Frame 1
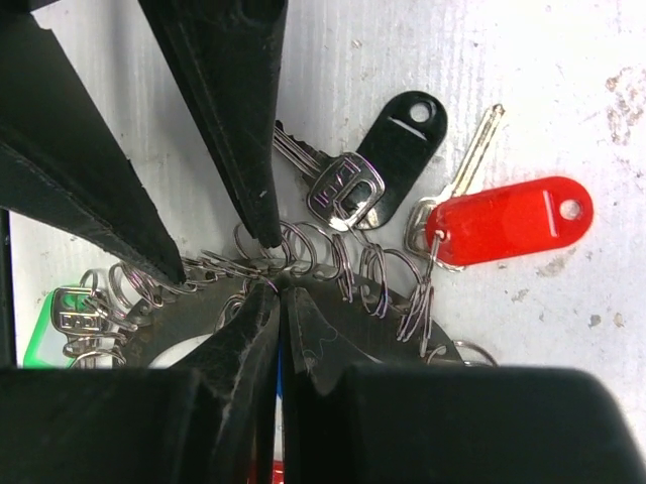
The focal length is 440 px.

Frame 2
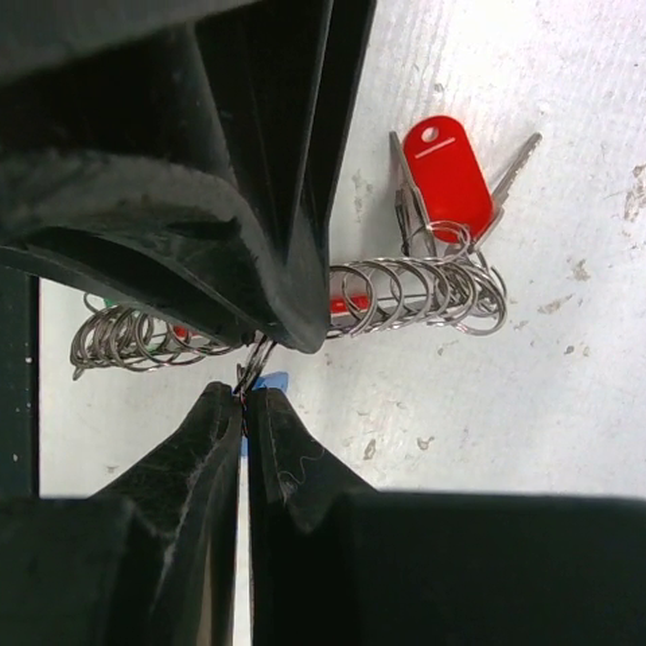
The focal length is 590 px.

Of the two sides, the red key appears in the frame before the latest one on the right.
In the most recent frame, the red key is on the right.
